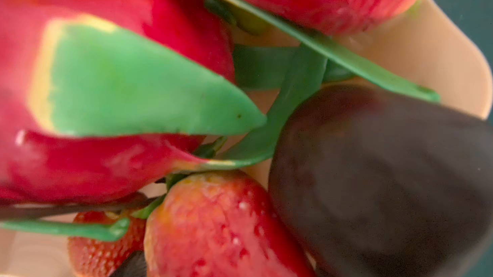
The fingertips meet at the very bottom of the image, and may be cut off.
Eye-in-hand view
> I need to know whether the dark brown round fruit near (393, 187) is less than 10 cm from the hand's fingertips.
yes
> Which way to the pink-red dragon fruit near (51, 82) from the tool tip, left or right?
left
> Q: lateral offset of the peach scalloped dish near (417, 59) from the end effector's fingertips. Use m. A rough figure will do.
0.07 m to the right
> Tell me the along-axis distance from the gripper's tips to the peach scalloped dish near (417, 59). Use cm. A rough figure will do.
~3 cm
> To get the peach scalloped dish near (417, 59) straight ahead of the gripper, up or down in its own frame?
up
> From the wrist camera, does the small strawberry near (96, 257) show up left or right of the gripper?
left
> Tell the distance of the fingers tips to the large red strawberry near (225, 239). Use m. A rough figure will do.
~0.03 m
